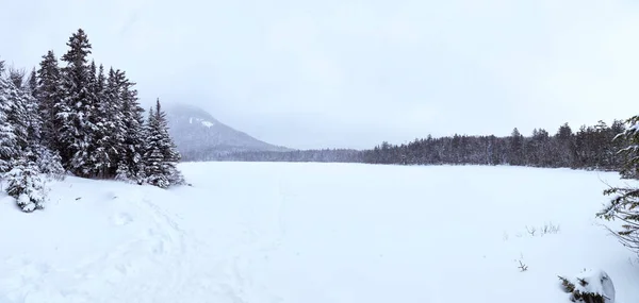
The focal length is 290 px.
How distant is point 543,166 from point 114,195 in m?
84.0

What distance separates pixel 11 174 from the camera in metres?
8.49

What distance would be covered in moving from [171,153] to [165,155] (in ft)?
1.49

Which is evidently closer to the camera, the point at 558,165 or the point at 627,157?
the point at 627,157

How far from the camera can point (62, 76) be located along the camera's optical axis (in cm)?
1861

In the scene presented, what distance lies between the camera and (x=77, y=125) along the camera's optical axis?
1825 cm

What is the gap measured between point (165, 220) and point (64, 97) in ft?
46.8

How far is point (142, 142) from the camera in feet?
66.9

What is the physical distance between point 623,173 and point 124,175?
2413cm

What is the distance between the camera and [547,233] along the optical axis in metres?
9.65

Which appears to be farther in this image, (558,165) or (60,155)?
(558,165)

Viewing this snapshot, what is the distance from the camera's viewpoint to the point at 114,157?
789 inches

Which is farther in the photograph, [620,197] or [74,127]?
[74,127]

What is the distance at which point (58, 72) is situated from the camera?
1981 cm

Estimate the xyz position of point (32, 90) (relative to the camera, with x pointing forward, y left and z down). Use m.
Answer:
(20.88, 20.80, -4.40)

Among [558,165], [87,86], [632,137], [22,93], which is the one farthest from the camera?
[558,165]

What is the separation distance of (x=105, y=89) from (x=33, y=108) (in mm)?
4313

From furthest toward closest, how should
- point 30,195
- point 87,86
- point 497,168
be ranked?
point 497,168 > point 87,86 > point 30,195

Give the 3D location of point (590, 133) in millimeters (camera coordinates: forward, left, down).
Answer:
(61031, -57437, -3837)

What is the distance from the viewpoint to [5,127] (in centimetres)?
1164

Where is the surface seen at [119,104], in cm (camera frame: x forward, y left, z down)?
(2012, 1395, -327)

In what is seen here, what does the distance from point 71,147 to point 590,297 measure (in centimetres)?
2454

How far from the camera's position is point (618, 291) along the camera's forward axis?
572 centimetres
